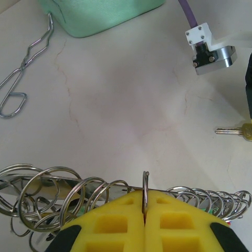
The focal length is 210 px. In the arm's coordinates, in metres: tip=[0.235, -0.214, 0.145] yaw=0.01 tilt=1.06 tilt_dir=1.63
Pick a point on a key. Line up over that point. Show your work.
Key: at (237, 131)
Going straight down, the gripper lands at: (158, 237)
Gap right in the picture ≈ 0.102 m
Gap up in the picture ≈ 0.114 m
Picture right, in the arm's axes = (cos(yaw), sin(yaw)) = (cos(0.01), sin(0.01)) = (1.000, 0.010)
Picture up, in the arm's axes = (-sin(yaw), cos(yaw)) = (-0.010, 1.000)
Move = gap right × picture right + gap up × picture up = 0.102 × (1.000, 0.010) + 0.114 × (-0.010, 1.000) = (0.101, 0.115) m
Target = tip + move = (0.235, -0.214) + (0.101, 0.115) = (0.336, -0.099) m
Length of the move = √(0.101² + 0.115²) = 0.153 m
Lined up before moving (within 0.02 m)? 0.153 ≥ 0.02, so no
